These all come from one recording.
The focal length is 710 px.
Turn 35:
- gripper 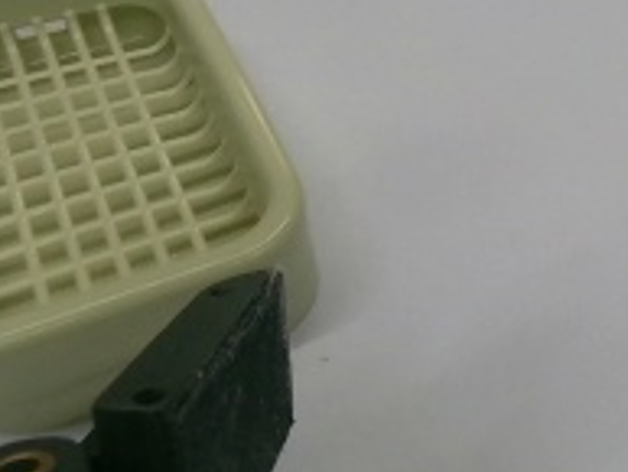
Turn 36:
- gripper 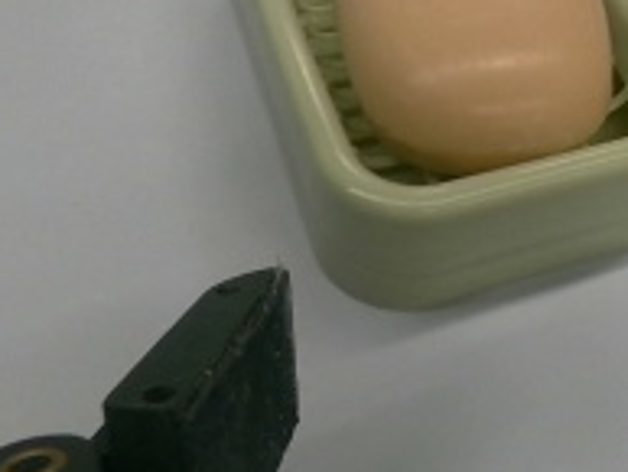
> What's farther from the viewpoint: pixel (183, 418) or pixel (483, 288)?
pixel (483, 288)
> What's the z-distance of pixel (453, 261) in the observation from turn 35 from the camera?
about 18.6 cm
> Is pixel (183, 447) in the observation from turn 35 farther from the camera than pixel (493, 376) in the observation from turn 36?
no
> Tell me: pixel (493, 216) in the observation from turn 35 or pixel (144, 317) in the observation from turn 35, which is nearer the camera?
pixel (144, 317) in the observation from turn 35
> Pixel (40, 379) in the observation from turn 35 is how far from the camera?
about 15.1 cm
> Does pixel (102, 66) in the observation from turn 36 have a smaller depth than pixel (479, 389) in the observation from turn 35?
no
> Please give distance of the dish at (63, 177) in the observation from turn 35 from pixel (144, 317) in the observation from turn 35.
about 5.6 cm
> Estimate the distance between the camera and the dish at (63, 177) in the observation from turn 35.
about 18.8 cm
